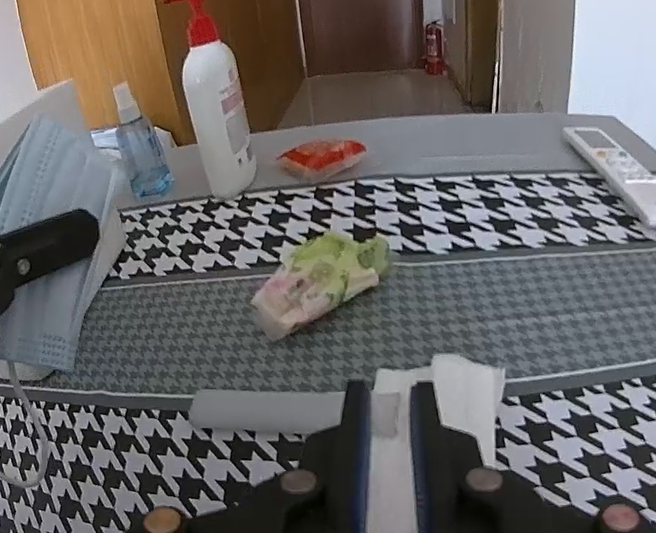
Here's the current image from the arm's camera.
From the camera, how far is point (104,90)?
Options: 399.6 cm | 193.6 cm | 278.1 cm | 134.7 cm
134.7 cm
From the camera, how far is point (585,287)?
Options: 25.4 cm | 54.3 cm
25.4 cm
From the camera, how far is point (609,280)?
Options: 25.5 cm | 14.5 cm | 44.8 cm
25.5 cm
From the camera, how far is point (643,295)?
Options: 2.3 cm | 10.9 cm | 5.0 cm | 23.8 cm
23.8 cm
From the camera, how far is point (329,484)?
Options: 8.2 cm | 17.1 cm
8.2 cm
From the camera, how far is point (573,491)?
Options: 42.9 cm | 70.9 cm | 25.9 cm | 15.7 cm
15.7 cm
